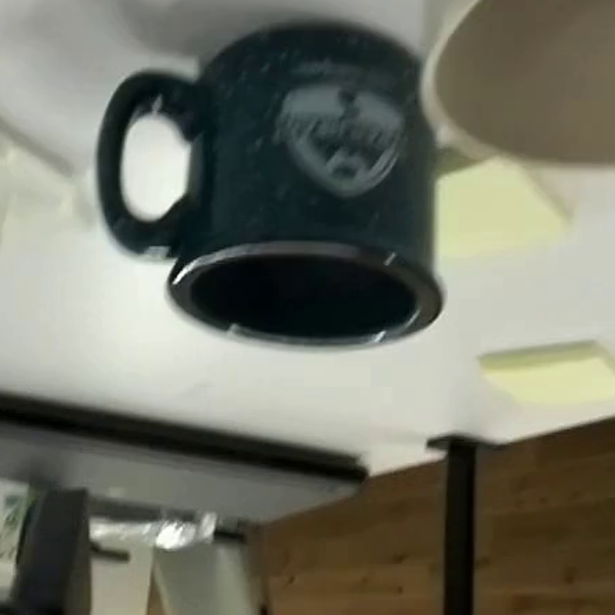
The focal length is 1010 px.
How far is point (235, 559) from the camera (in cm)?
183.6
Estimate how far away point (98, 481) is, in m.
1.12
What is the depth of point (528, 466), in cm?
222.2
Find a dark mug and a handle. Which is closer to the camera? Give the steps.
Dark mug: pixel (297, 228), depth ≈ 33.2 cm
Handle: pixel (155, 94), depth ≈ 37.6 cm
Compare the depths: 33.2 < 37.6
Closer to the camera: dark mug
